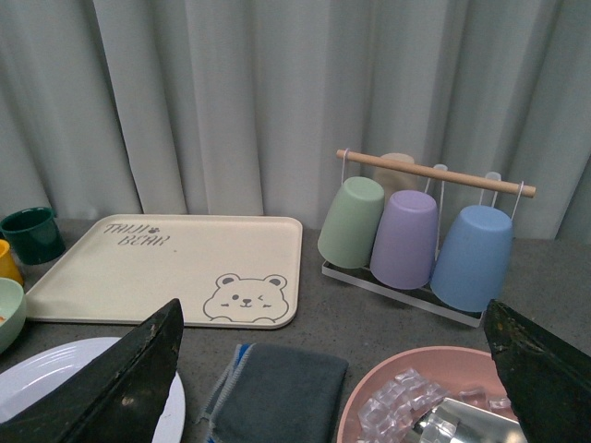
what depth is the plate @ <46, 369> at
(Unit: centimeters) No need to be exact.
41
Find the left/right offset of the plate @ <46, 369> relative to the tips of the gripper. (Unit: centimeters) No need to be exact. Positive means right.
-29
Based on the hand-eye camera, up or down to aim at the plate @ <46, 369>?
down
